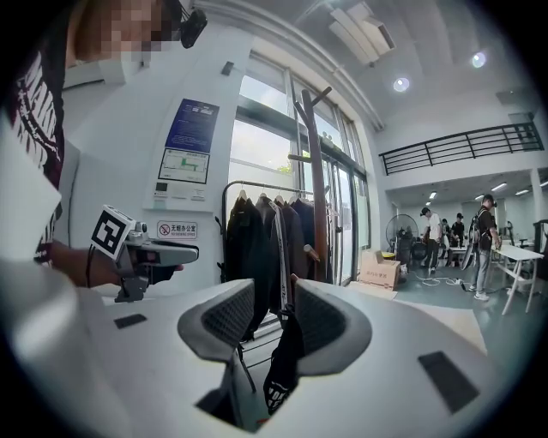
**Under 0.14m from the camera, the pole at 316,189?**
no

**What is the direct line distance between the pole at 316,189 and the surface at 352,177 (m)?**
2.81m

**The surface at 343,189 — depth (m)?**
2.31m

**Tell me how far into the scene the surface at 281,168 sits, measured from the camera. Use m.**
1.55m

**The surface at 292,164 is how far from the camera (m)?**
1.64m

**What's the camera's distance to the surface at 392,182 (m)?**
3.09m

**What is the distance between the surface at 343,189 and the surface at 282,141, measured point to point (m)?**
1.51m

